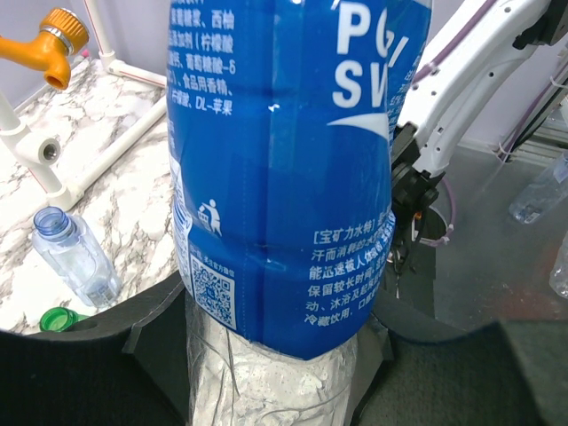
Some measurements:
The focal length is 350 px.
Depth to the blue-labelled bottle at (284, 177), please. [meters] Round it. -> approximately 0.06m
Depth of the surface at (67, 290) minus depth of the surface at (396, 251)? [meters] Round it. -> approximately -0.10m
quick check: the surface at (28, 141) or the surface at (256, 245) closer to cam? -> the surface at (256, 245)
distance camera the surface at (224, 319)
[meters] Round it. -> approximately 0.08m
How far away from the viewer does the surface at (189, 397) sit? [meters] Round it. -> approximately 0.11m
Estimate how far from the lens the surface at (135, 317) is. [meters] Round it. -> approximately 0.08m
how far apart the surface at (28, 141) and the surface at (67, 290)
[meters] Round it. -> approximately 0.21m
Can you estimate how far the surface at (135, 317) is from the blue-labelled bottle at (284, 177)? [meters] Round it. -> approximately 0.05m
